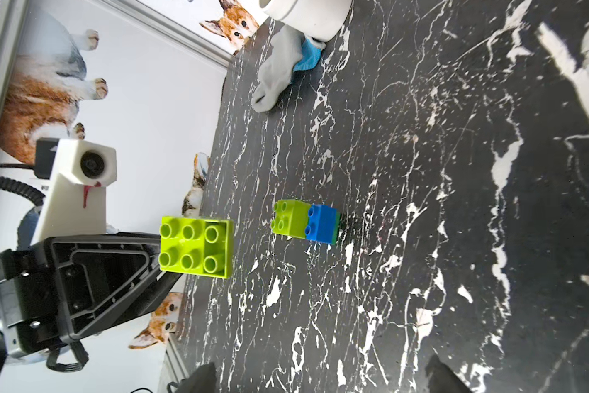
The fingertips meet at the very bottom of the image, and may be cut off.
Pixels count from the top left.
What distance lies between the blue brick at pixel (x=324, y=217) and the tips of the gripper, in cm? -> 17 cm
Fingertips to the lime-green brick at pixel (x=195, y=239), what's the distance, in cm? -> 10 cm
